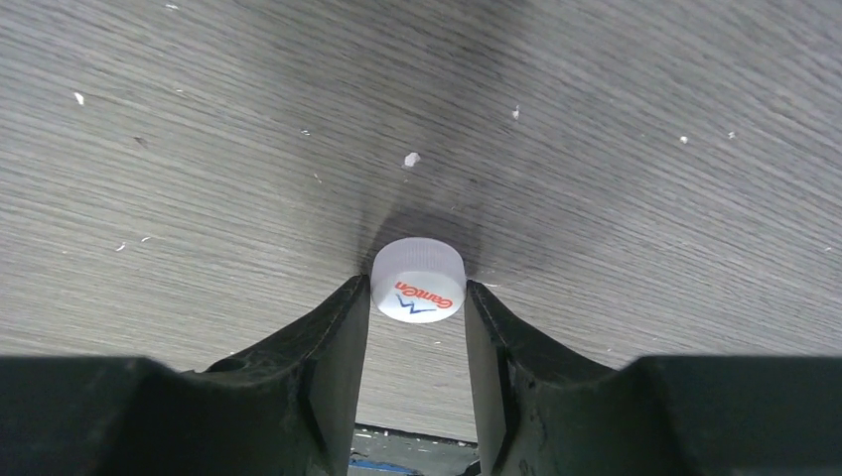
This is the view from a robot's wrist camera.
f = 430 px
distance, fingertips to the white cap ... 0.02 meters
